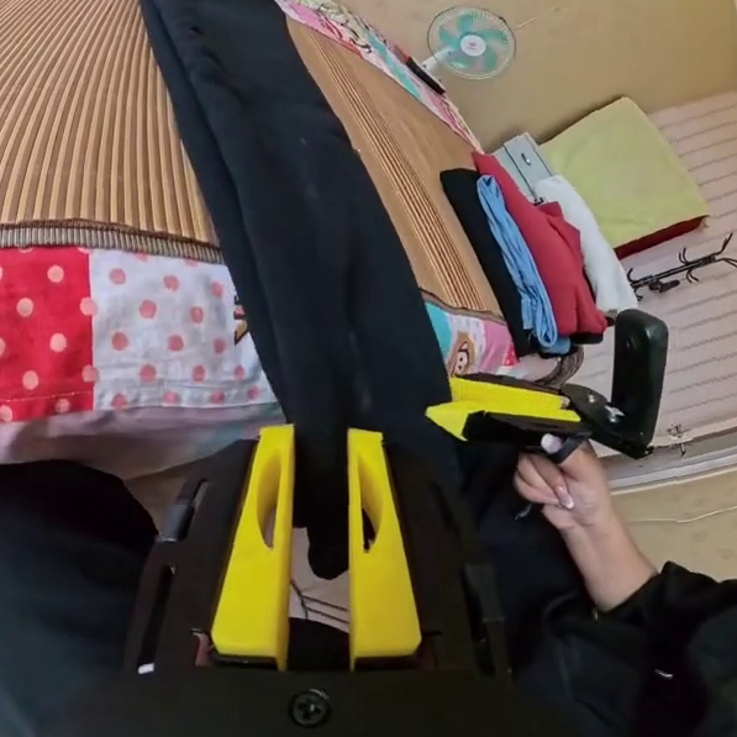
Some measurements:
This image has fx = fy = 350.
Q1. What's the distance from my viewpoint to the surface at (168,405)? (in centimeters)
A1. That's 18.5 centimeters.

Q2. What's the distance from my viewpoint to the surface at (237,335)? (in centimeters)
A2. That's 21.4 centimeters.

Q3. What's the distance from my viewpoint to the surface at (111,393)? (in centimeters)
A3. That's 15.5 centimeters.

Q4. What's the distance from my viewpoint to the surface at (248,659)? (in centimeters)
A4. That's 4.8 centimeters.

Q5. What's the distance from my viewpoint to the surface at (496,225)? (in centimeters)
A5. That's 63.1 centimeters.

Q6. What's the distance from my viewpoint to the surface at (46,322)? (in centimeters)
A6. That's 12.1 centimeters.

